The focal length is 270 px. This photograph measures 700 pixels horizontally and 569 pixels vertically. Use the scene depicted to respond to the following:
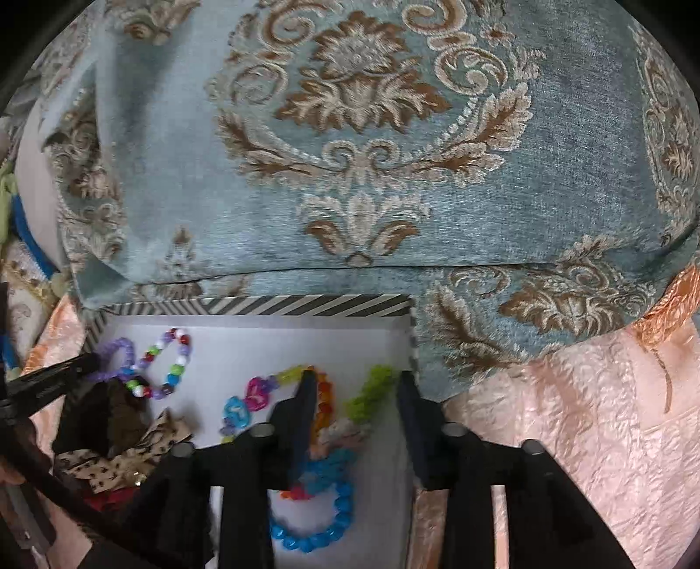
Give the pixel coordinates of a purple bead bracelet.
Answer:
[118, 350]

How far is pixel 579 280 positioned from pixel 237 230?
25.0 cm

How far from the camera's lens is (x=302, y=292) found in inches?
6.57

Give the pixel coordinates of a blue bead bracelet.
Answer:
[320,525]

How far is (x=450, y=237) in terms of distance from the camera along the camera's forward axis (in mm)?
157

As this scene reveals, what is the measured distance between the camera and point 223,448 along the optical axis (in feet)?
0.22

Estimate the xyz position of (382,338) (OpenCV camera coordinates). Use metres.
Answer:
(0.019, 0.018, 0.168)

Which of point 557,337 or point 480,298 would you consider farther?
point 480,298

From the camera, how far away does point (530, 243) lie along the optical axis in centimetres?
14.4

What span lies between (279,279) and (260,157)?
8.6 centimetres

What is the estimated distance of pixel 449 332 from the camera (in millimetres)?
159

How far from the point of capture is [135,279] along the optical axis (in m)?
0.24

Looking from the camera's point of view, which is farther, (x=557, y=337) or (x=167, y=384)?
(x=167, y=384)

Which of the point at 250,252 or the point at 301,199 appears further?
the point at 250,252

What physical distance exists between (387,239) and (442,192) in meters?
0.05

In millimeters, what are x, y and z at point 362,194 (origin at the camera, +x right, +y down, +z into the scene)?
(6, -71, 154)

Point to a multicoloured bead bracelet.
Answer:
[175, 363]

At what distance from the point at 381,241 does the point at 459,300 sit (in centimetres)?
6.3

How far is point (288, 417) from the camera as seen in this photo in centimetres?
8.7

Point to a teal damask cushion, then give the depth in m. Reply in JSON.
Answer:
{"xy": [350, 153], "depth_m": 0.142}

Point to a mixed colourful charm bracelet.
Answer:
(324, 394)

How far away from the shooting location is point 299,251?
176mm
